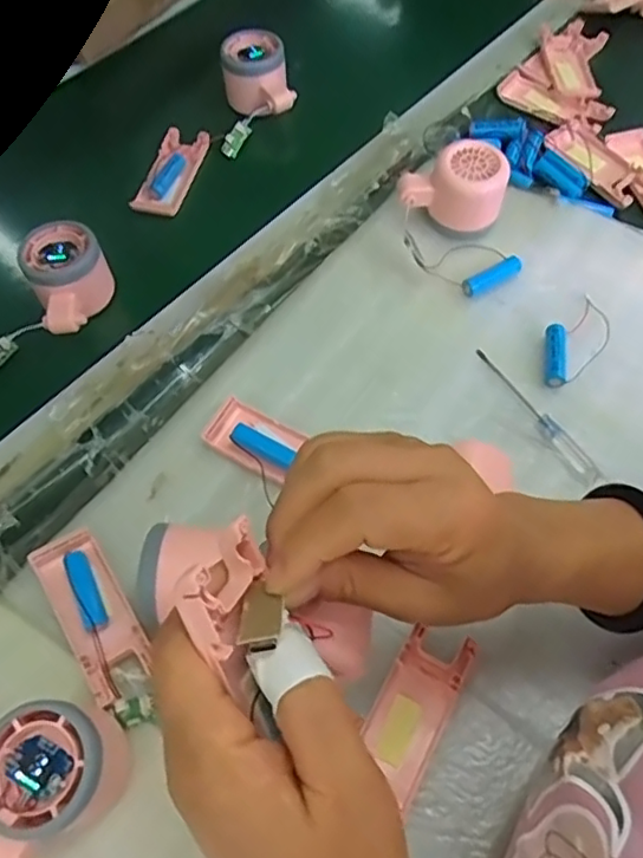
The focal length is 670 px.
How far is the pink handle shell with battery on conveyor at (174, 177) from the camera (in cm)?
59.2
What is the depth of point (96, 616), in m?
0.384
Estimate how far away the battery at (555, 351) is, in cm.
47.7
